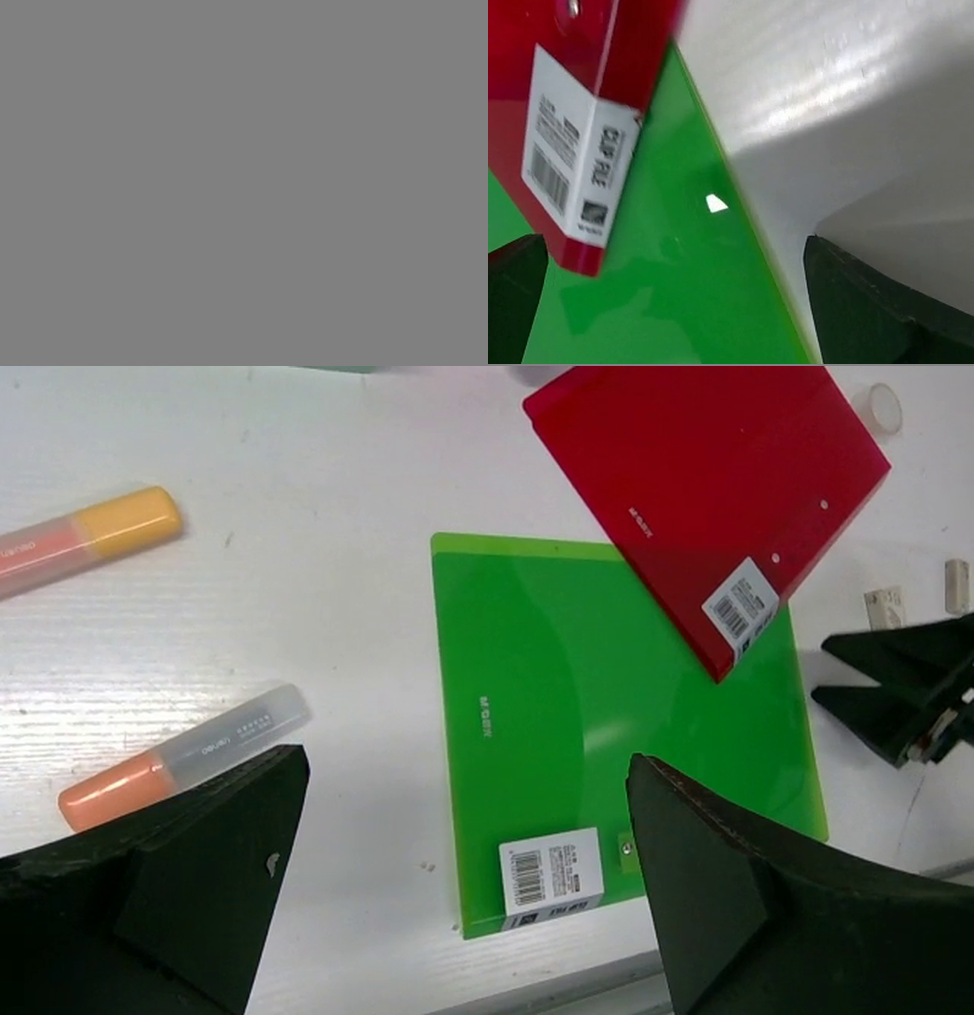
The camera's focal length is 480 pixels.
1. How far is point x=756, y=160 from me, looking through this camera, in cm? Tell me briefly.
It's 15.5 cm away.
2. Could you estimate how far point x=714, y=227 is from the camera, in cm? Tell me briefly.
Somewhere near 17.3 cm.
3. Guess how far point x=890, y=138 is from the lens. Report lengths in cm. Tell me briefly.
Somewhere near 12.8 cm.
